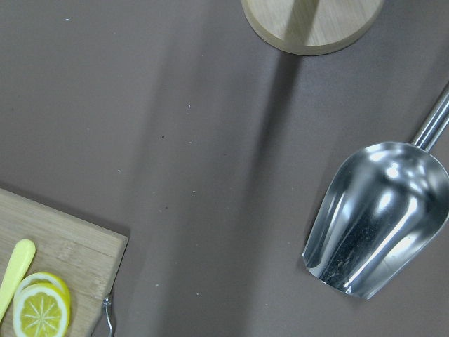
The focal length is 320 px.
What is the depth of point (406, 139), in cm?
32.2
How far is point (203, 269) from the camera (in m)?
0.33
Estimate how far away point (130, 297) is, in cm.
33.8
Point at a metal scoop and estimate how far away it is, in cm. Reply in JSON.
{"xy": [384, 208], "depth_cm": 28.8}
